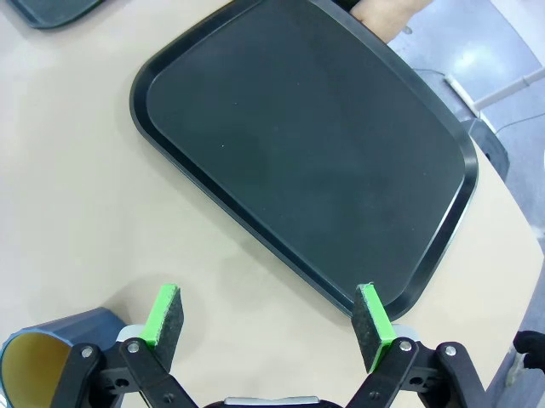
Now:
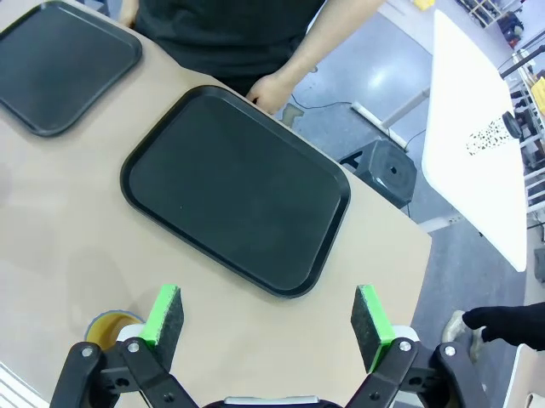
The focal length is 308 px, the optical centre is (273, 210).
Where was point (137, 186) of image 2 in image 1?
[158, 106]
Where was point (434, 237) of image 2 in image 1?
hidden
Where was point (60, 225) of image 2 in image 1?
[36, 154]
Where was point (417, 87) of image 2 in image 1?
[512, 75]
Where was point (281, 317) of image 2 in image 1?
[350, 347]
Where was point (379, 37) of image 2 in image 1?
[477, 14]
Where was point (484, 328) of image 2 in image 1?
[527, 354]
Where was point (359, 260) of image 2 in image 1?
[470, 274]
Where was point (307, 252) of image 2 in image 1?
[410, 253]
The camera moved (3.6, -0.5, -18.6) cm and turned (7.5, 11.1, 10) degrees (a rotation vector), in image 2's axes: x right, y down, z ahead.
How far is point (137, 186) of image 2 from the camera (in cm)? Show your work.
In image 1: (158, 106)
Lens distortion: too large to triangulate
Depth by eye ≈ 42.5 cm
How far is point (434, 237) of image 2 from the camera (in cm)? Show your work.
In image 1: hidden, so can't triangulate
Depth by eye ≈ 188.3 cm
